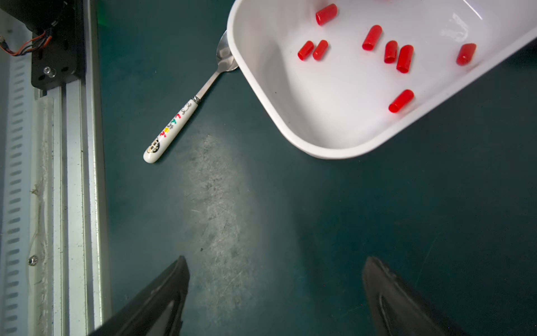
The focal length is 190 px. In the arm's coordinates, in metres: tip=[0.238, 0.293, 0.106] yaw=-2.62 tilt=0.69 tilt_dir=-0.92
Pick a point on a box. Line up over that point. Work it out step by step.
Box: at (319, 116)
Spot straight below the gripper: (282, 241)
Error right in the image: about 0.041 m
Error up in the image: about 0.121 m
Image right, in the arm's axes = (cos(yaw), sin(yaw)) = (cos(-2.62), sin(-2.62)) = (-0.867, -0.498)
Image up, in the arm's axes = (-sin(yaw), cos(yaw)) = (0.498, -0.867)
Move = error right * image right + error up * image up = 0.041 * (-0.867, -0.498) + 0.121 * (0.498, -0.867) = (0.025, -0.125) m
Goal = tip + move = (0.238, 0.293) + (0.025, -0.125) = (0.263, 0.168) m
Length of the move = sqrt(0.025^2 + (-0.125)^2) = 0.127 m
Already lined up (within 0.02 m)? 0.127 >= 0.02, so no
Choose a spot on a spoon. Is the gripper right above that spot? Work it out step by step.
Spoon: at (179, 116)
Spot straight below the gripper: (282, 241)
Error right in the image: about -0.118 m
Error up in the image: about 0.126 m
Image right, in the arm's axes = (cos(yaw), sin(yaw)) = (cos(-2.62), sin(-2.62)) = (-0.867, -0.498)
Image up, in the arm's axes = (-sin(yaw), cos(yaw)) = (0.498, -0.867)
Move = error right * image right + error up * image up = -0.118 * (-0.867, -0.498) + 0.126 * (0.498, -0.867) = (0.165, -0.050) m
Goal = tip + move = (0.238, 0.293) + (0.165, -0.050) = (0.403, 0.243) m
Length of the move = sqrt(0.165^2 + (-0.050)^2) = 0.172 m
Lined up (within 0.02 m)? 0.172 >= 0.02, so no
